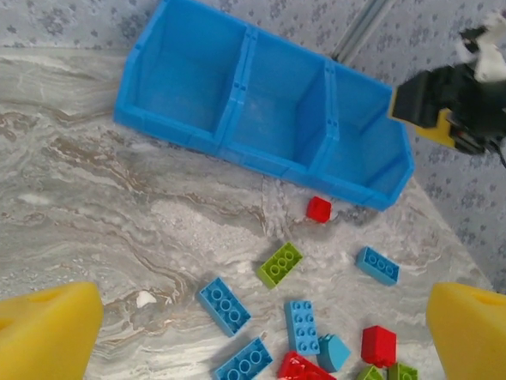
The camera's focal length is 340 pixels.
- gripper move toward the red block at (x=379, y=340): Right: 15.4 cm; down: 31.3 cm; forward: 23.3 cm.
- the light blue brick at (x=217, y=298) left or right of hand: Left.
- end effector to the lime green brick at (x=273, y=272) axial: 28.4 cm.
- the light blue brick at (x=217, y=298) along-axis offset from the fingertips: 23.2 cm.
- the lime green brick at (x=273, y=272) left/right of gripper: Right.
